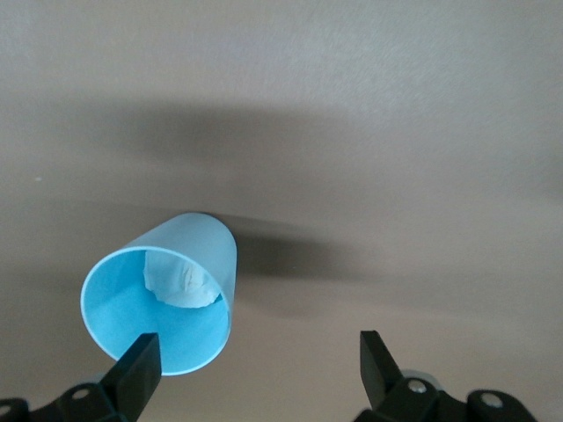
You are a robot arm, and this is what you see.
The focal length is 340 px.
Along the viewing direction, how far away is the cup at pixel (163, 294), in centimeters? Approximately 23.1 centimeters.
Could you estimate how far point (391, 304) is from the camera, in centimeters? Approximately 24.9 centimeters.
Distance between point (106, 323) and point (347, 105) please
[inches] Approximately 7.4 inches.
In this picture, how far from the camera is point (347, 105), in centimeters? Approximately 20.6 centimeters.
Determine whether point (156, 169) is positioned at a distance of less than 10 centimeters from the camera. No.
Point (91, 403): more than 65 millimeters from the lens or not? Yes.
